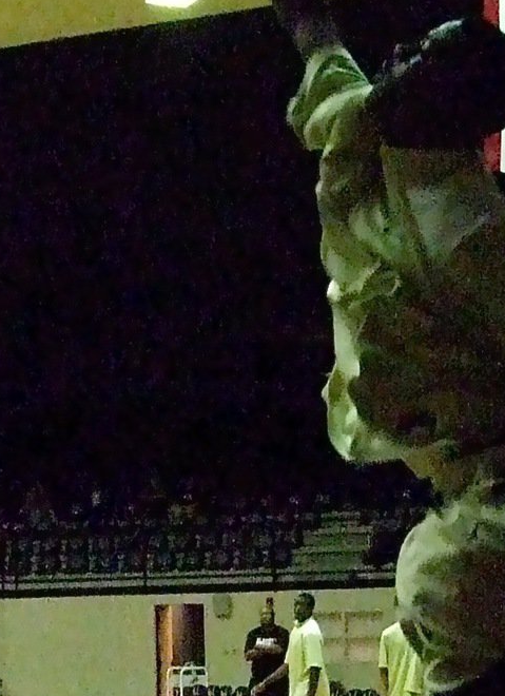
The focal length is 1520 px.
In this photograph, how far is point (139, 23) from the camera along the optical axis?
33.8 ft

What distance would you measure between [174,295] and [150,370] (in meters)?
3.37

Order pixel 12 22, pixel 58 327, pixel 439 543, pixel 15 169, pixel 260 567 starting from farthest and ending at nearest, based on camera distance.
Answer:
pixel 260 567 > pixel 58 327 > pixel 15 169 > pixel 12 22 > pixel 439 543

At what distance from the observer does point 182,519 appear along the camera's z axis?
76.1 ft

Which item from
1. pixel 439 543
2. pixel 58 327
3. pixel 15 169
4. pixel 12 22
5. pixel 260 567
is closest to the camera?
pixel 439 543

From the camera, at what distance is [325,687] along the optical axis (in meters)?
11.6

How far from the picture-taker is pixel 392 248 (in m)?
2.00

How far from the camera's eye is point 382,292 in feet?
6.58

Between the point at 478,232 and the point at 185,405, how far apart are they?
64.8 ft

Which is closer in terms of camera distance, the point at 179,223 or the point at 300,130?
the point at 300,130

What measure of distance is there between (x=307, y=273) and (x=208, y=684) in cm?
886

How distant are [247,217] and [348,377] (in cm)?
1178

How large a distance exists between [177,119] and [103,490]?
1219cm

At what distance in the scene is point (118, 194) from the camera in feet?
43.9

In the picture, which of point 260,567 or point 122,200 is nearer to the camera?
point 122,200

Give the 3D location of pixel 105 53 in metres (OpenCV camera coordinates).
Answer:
(-1.04, -2.08, 10.95)

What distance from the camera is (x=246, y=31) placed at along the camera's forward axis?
1078 centimetres

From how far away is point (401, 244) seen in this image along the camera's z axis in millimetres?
1987

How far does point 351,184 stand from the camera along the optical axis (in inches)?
81.7

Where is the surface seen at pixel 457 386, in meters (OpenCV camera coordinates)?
(0.27, 0.05, 1.98)

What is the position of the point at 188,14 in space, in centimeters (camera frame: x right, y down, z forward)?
(-42, -216, 1004)

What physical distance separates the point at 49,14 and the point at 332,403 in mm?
8202
